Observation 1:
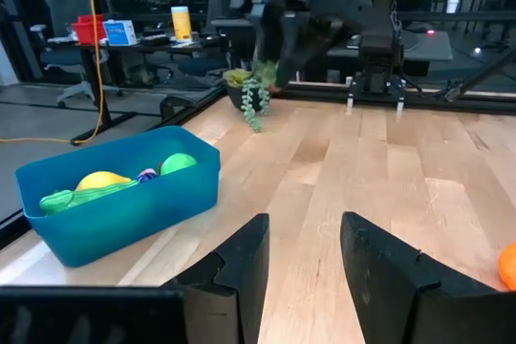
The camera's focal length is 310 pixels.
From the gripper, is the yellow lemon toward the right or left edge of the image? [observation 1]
left

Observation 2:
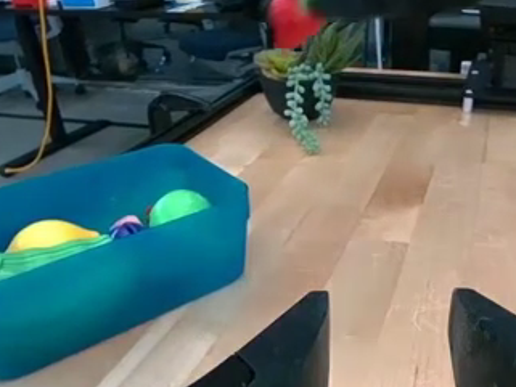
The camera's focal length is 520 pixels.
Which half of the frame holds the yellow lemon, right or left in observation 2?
left

